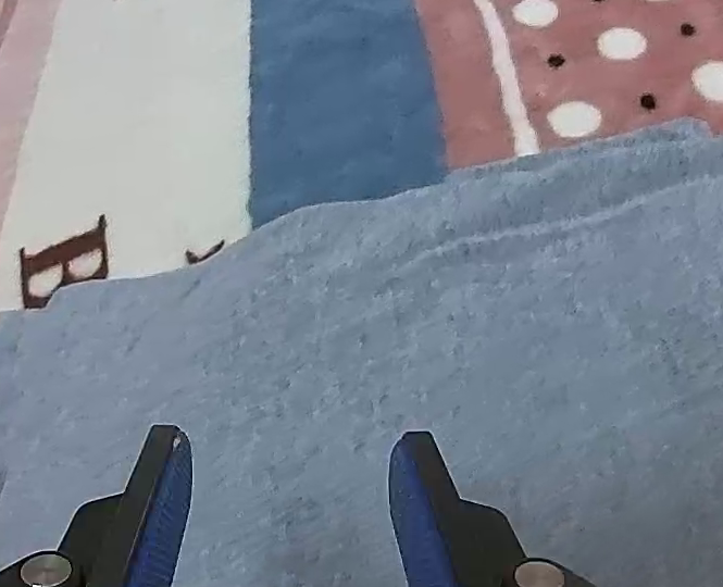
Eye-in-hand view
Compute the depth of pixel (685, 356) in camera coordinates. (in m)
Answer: 0.173
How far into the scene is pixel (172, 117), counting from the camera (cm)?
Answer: 29.6
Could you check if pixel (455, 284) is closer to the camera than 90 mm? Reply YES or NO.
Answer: NO
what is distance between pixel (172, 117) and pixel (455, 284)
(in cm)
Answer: 17.0
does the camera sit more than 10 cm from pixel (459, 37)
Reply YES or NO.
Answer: YES
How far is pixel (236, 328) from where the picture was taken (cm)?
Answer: 21.4
